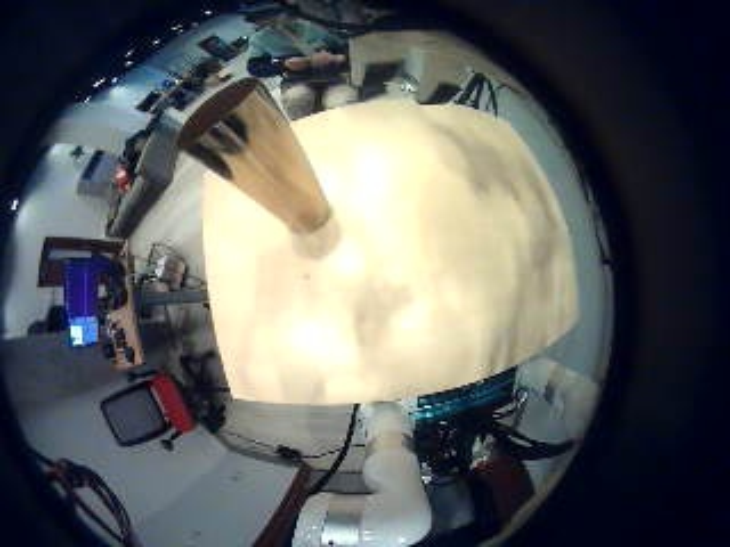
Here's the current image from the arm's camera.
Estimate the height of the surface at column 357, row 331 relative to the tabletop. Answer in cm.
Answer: 0.0
